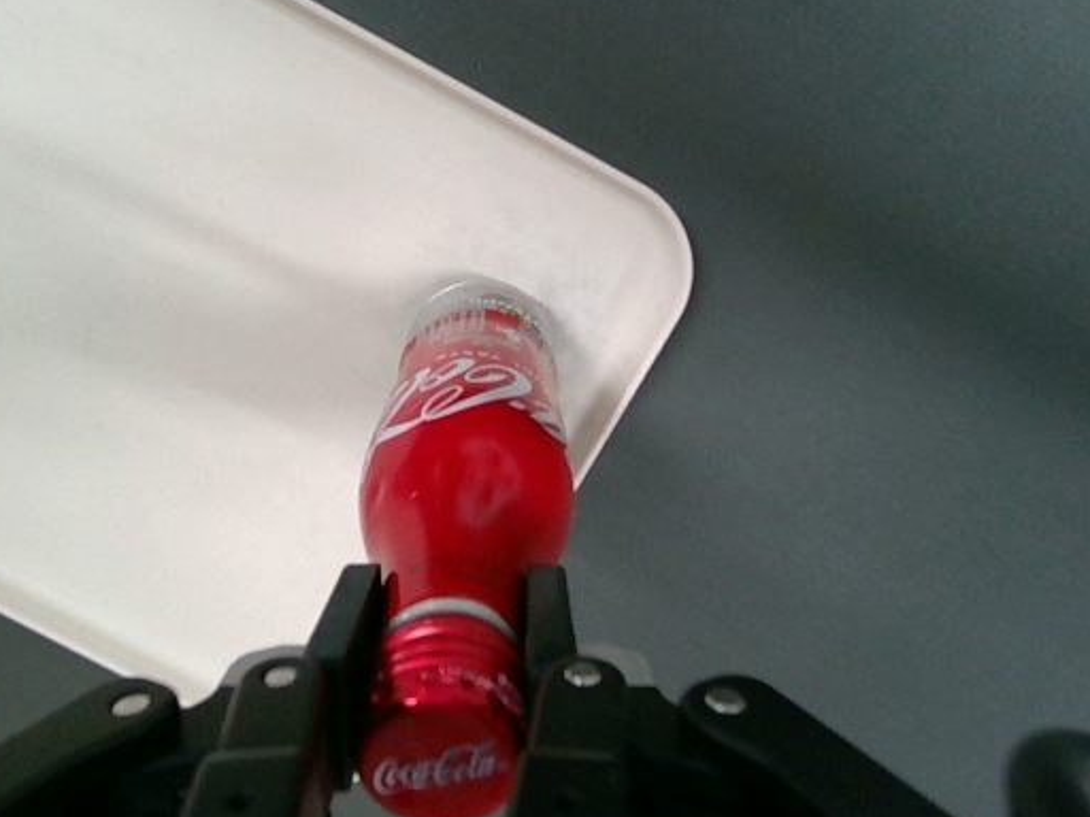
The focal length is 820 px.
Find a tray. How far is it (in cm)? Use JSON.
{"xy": [135, 211], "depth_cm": 30.2}
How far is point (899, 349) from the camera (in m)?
0.30
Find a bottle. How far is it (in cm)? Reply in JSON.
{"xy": [467, 488], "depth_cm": 15.1}
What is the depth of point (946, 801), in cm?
33.3
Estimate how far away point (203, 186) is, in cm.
29.9
